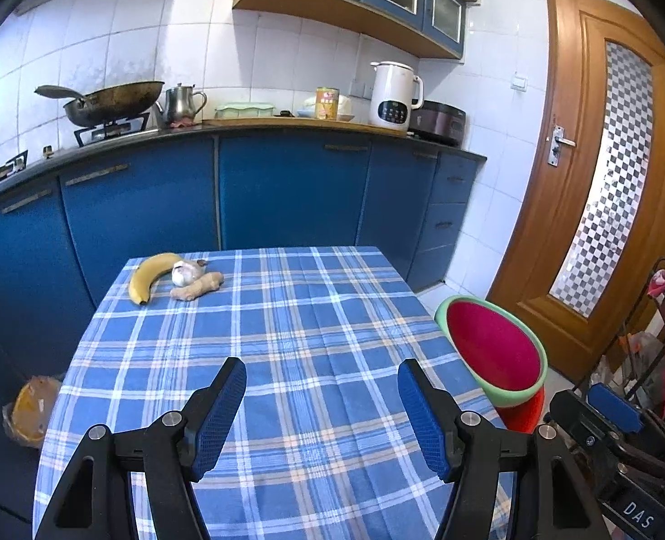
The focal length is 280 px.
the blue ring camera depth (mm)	No blue ring in this image
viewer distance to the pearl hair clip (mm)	No pearl hair clip in view
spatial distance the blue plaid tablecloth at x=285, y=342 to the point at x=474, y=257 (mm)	1364
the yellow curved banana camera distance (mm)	400
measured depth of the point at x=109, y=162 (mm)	418
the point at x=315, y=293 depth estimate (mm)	449
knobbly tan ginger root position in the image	x=196, y=288
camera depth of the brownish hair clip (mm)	No brownish hair clip visible
